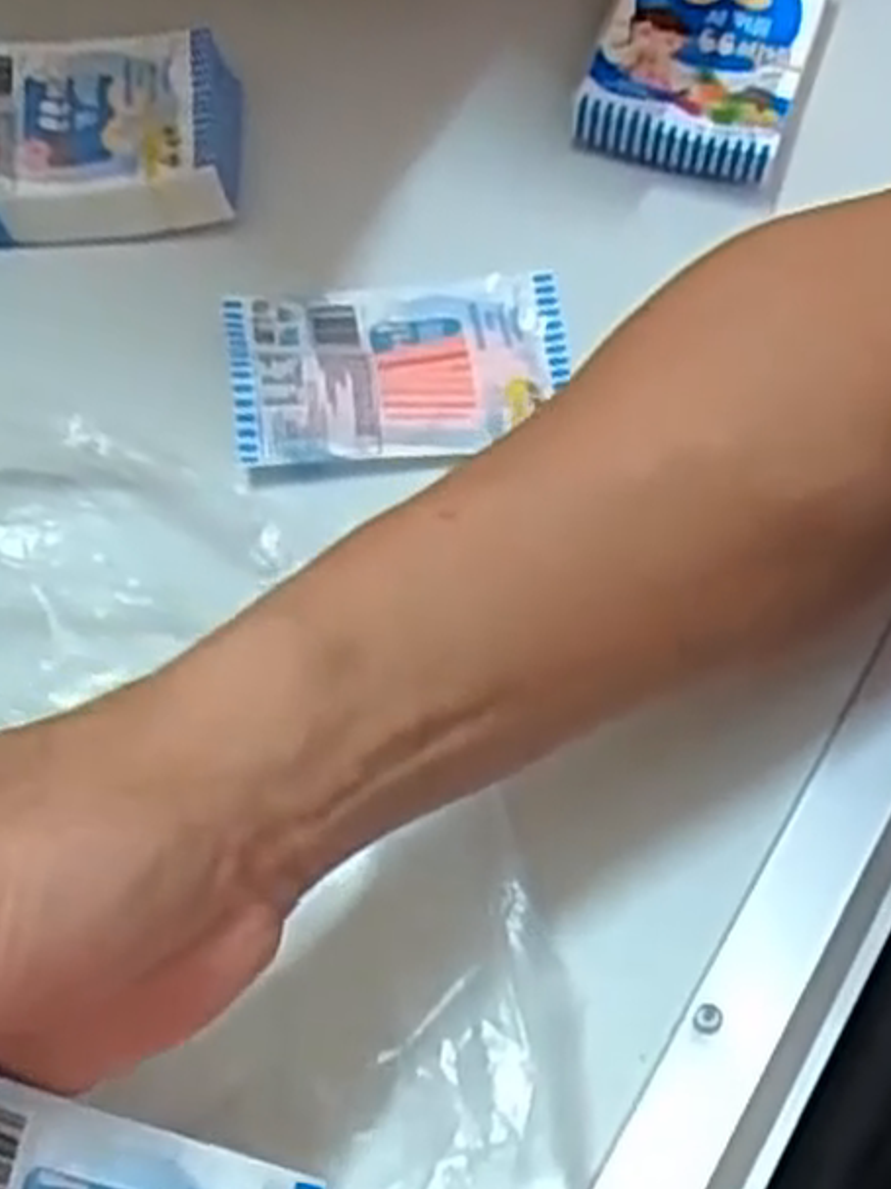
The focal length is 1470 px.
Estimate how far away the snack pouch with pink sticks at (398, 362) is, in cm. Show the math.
Edges: (230, 389), (570, 362)
Actual size ≈ 10.3 cm
Apparent size = √((570 − 230)² + (389 − 362)²) = 341 px
Depth = focal length × actual size / apparent size = 1470 × 10.3 / 341 = 44.4 cm
